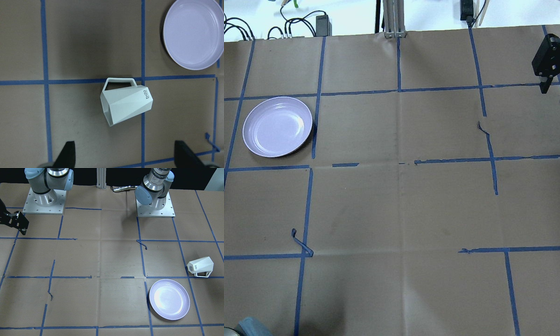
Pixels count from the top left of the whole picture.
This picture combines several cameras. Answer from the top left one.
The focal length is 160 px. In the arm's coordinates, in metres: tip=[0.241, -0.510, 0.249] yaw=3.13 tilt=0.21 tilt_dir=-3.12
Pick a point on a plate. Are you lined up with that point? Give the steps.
Plate: pixel (194, 33)
Going straight down, the gripper lands at: (96, 98)
Gap right in the image ≈ 0.275 m
Gap up in the image ≈ 0.168 m
Image right, in the arm's axes = (cos(yaw), sin(yaw)) = (cos(3.13), sin(3.13)) = (-1.000, 0.012)
Image up, in the arm's axes = (-sin(yaw), cos(yaw)) = (-0.012, -1.000)
Move = gap right × image right + gap up × image up = 0.275 × (-1.000, 0.012) + 0.168 × (-0.012, -1.000) = (-0.277, -0.165) m
New position = tip + move = (0.241, -0.510) + (-0.277, -0.165) = (-0.036, -0.675) m
Length of the move = √((-0.277)² + (-0.165)²) = 0.322 m
Lined up (within 0.02 m)? 0.322 ≥ 0.02, so no
